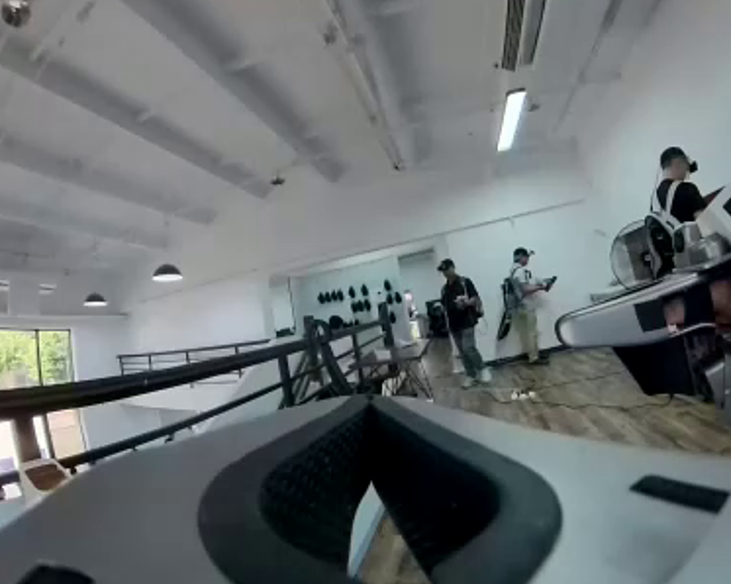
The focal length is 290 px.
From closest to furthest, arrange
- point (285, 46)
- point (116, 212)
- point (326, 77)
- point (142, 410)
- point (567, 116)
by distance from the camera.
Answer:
point (285, 46) < point (326, 77) < point (567, 116) < point (116, 212) < point (142, 410)

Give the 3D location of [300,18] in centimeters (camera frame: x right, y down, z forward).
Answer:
(-58.6, -238.3, 192.8)

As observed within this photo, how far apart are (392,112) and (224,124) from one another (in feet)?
7.186

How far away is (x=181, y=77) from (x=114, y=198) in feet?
8.613

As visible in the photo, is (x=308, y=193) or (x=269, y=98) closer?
(x=269, y=98)

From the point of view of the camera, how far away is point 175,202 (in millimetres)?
4596

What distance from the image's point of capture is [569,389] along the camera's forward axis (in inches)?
102.88

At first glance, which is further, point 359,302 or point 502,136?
point 359,302

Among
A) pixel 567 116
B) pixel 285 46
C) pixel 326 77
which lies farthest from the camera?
pixel 567 116

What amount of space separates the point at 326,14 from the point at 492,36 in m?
1.735

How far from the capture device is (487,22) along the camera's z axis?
2.045 metres

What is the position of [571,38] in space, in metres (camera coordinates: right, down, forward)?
(2.090, -2.474, 1.947)

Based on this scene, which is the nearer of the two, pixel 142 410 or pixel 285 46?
pixel 285 46

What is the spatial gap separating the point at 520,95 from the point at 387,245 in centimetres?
299.9

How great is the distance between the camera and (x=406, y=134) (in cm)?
384.3

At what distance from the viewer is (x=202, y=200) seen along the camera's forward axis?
16.284 feet

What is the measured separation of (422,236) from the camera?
15.332 feet

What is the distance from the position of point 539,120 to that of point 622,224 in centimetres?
193.5

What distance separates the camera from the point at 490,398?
306.8 cm

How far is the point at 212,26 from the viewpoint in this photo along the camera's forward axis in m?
1.805

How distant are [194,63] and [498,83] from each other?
3428 mm

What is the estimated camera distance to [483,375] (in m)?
3.899

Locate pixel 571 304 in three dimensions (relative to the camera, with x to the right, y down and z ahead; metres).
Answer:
(3.099, 0.263, 3.975)
